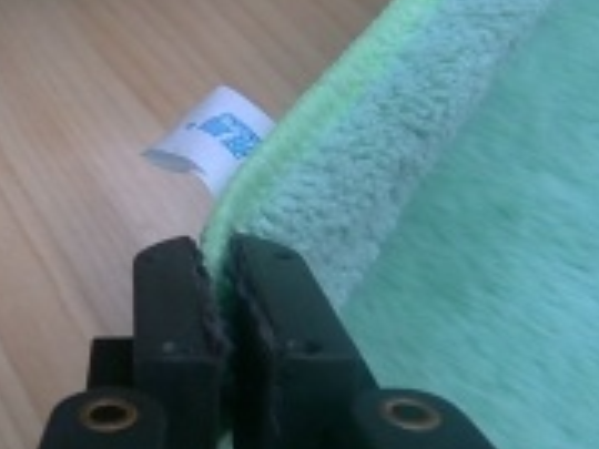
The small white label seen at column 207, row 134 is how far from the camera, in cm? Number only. 19.4
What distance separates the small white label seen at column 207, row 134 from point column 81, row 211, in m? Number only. 0.040
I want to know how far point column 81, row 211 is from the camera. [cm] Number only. 17.7
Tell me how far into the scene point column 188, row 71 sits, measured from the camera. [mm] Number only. 206
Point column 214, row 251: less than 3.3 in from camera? No
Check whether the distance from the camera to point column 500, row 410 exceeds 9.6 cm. Yes
